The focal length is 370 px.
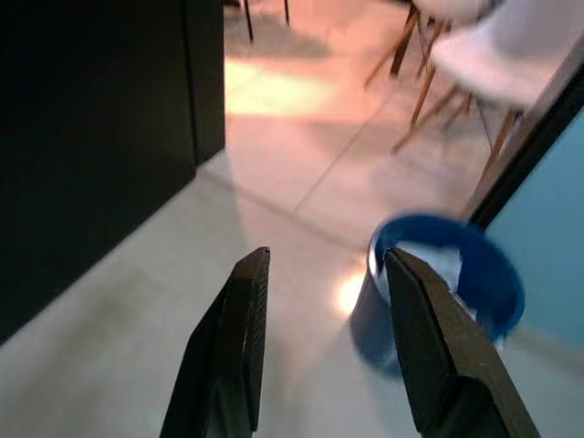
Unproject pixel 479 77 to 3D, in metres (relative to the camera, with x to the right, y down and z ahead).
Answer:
(0.509, -0.373, 1.013)

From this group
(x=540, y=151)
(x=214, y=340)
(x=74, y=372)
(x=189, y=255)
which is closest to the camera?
(x=214, y=340)

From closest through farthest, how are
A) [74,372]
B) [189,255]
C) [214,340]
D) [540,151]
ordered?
[214,340], [540,151], [74,372], [189,255]

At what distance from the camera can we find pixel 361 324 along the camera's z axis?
77.9 cm

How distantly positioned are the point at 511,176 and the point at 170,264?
0.76m

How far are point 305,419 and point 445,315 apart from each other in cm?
75.8

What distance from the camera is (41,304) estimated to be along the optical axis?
0.81 m

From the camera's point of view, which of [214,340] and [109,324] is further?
[109,324]

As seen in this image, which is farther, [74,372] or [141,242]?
[141,242]

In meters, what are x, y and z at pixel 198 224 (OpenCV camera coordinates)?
(-0.259, 0.029, 1.015)

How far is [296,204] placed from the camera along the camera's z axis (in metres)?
1.12

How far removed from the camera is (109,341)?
79.0cm

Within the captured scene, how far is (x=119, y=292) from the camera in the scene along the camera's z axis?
2.790 ft

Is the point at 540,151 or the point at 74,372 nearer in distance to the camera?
the point at 540,151

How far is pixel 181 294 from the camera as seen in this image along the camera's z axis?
86.0 cm

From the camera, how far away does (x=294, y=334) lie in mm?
836

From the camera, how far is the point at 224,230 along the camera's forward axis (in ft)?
3.31

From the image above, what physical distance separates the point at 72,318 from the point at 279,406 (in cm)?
48.9

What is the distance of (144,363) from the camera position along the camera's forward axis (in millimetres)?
770

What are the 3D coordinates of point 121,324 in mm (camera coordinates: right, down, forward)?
(-376, 243, 808)

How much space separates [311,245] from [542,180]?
556mm

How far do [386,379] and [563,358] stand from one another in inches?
16.35

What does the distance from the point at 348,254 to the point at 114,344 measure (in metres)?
0.60
